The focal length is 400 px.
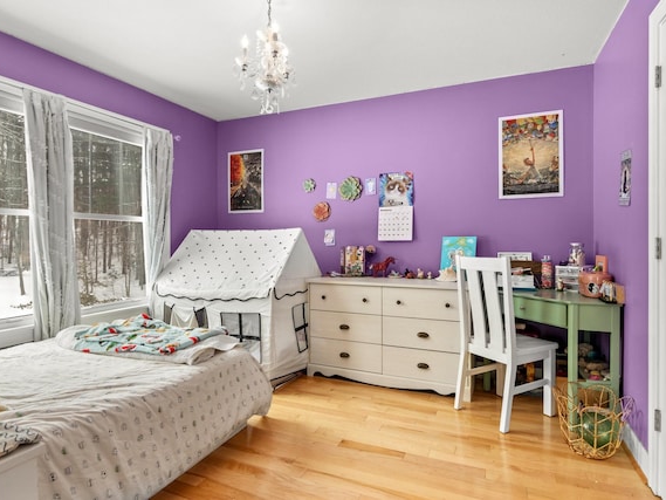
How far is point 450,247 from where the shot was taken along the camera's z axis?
10.8ft

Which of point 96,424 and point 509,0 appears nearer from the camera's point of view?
point 96,424

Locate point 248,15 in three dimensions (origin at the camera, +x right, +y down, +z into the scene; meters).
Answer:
(-0.49, -1.36, 2.30)

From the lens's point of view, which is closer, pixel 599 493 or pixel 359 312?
pixel 599 493

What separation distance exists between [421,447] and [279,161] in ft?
9.62

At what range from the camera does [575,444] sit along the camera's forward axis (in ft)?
6.68

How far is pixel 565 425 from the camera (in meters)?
2.26

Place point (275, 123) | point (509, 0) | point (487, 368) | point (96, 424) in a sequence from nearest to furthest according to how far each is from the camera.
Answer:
1. point (96, 424)
2. point (509, 0)
3. point (487, 368)
4. point (275, 123)

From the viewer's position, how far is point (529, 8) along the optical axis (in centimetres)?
221

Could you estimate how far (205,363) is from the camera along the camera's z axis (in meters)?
2.09

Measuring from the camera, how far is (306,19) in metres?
2.32

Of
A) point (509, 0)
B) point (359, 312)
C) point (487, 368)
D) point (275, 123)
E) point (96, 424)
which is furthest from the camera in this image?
point (275, 123)

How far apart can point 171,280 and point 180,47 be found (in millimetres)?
1799

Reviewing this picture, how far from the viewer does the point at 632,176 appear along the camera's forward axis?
2020mm

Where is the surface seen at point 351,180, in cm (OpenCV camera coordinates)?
(18, -64, 369)

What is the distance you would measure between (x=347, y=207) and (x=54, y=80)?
2.39 meters

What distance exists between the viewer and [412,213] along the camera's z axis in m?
3.46

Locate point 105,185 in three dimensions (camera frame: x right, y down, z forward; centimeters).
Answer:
(-183, -52, 325)

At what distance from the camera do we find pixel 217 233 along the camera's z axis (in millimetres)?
3656

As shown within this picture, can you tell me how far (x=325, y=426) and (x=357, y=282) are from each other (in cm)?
111

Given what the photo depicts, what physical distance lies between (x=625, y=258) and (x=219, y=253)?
291cm

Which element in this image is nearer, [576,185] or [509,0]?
[509,0]

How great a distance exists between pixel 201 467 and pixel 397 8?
104 inches
